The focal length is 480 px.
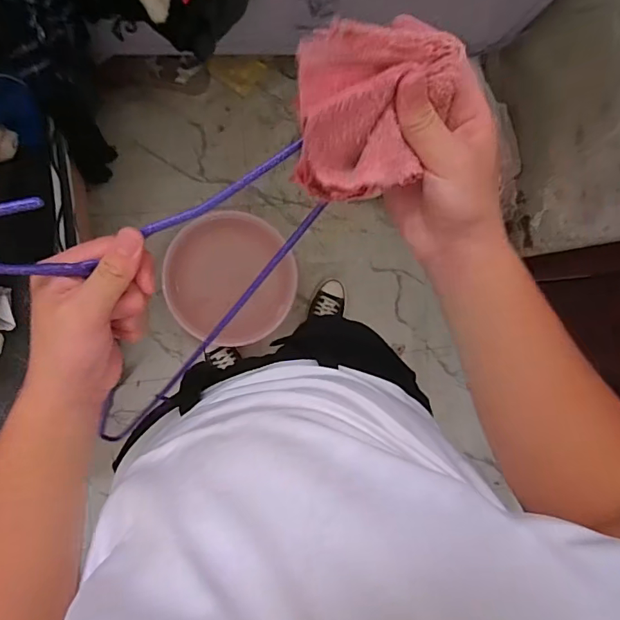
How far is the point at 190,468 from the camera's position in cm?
32.6

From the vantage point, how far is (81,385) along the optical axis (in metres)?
0.319

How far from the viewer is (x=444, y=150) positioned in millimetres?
314

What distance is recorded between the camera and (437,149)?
1.037ft

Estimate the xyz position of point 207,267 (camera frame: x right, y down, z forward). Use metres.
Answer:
(-0.294, -0.113, 1.330)

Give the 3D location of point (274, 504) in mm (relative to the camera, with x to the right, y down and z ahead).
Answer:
(-21, 113, 267)

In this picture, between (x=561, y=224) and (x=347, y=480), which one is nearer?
(x=347, y=480)

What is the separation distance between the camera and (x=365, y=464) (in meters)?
0.283

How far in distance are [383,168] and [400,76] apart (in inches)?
2.10

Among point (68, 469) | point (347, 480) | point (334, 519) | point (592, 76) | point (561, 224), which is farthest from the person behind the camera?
point (561, 224)

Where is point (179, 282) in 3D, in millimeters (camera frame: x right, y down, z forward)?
(-370, -72, 1320)

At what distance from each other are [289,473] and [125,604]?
0.366ft

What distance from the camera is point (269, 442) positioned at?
31.8 centimetres

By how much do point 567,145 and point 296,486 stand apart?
124.7cm

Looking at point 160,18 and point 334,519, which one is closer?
point 334,519

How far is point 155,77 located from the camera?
50.39 inches

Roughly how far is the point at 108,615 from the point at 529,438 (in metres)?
0.303

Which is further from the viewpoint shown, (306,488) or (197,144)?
(197,144)

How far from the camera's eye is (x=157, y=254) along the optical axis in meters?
1.344

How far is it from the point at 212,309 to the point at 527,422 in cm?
109.2

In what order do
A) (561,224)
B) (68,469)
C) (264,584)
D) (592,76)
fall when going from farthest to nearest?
(561,224) → (592,76) → (68,469) → (264,584)

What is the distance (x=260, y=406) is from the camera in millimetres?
367

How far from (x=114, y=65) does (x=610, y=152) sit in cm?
119.4
